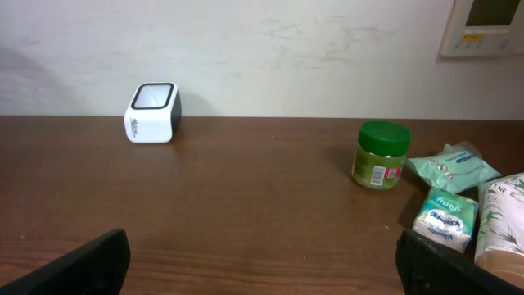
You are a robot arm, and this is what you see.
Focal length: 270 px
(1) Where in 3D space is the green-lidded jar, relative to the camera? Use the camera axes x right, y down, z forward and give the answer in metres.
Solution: (0.166, -0.013, 0.351)
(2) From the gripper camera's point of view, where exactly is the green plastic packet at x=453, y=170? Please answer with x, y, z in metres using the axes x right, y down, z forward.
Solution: (0.271, 0.034, 0.366)
